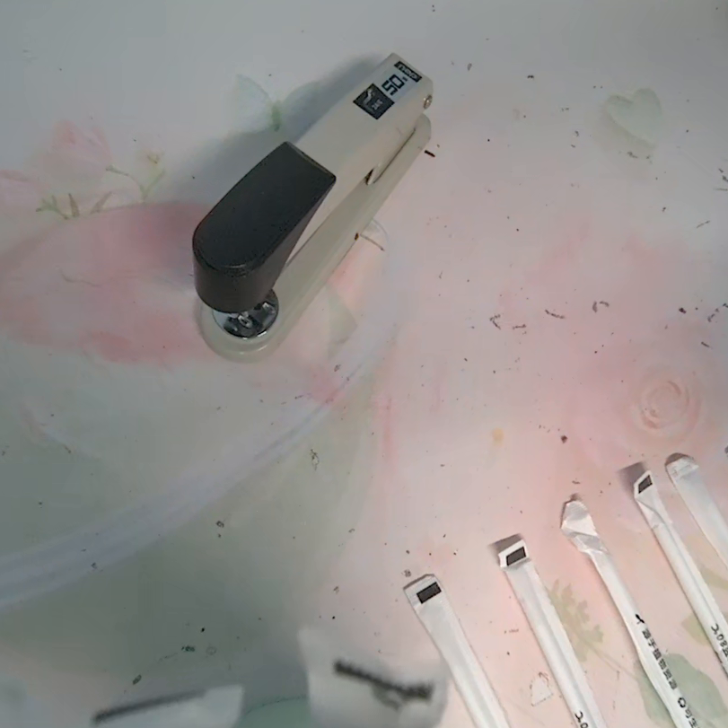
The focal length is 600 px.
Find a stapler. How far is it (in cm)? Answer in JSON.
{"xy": [277, 232], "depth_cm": 22.6}
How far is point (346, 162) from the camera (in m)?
0.246
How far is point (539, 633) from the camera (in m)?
0.262
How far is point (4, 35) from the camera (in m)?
0.287
